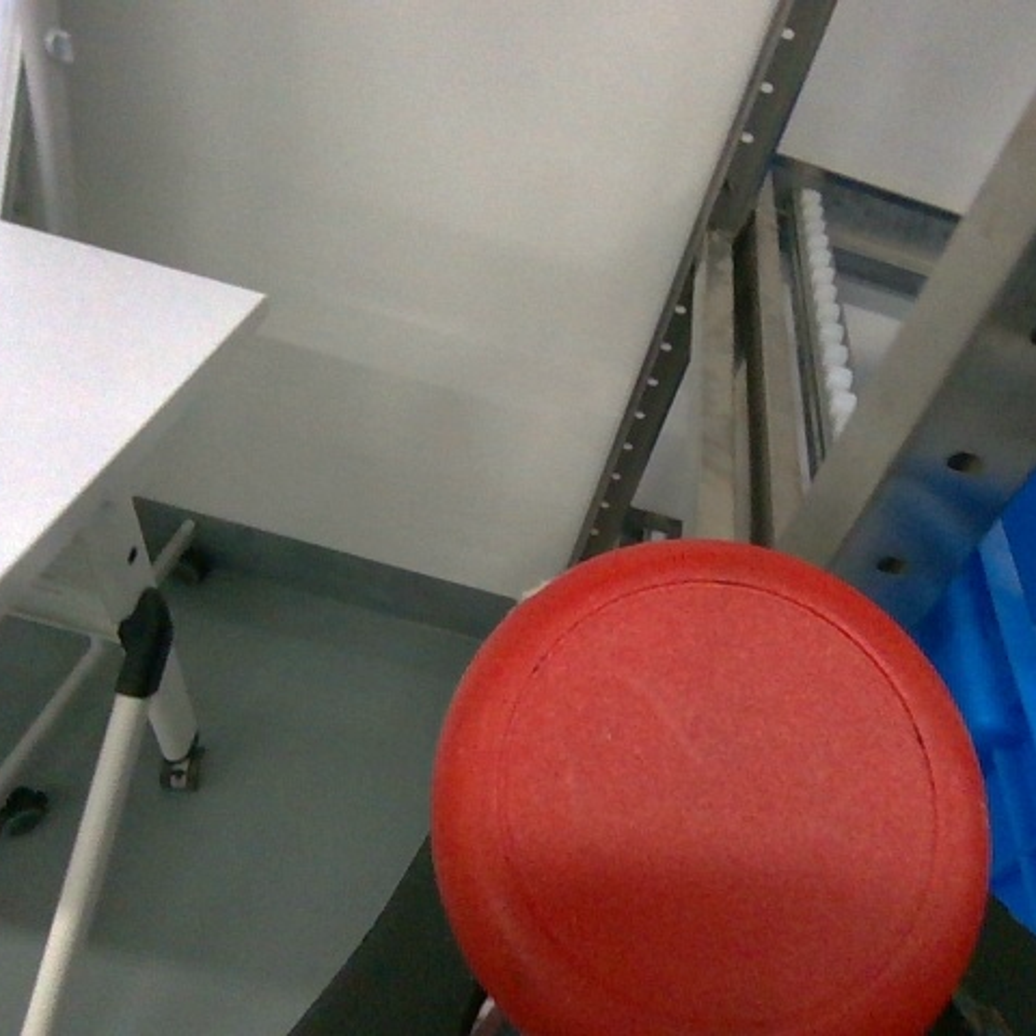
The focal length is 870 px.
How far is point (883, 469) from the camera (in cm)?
31.5
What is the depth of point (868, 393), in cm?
33.2
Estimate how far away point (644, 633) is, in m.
0.065
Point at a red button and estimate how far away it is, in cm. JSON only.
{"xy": [711, 808], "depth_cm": 6.2}
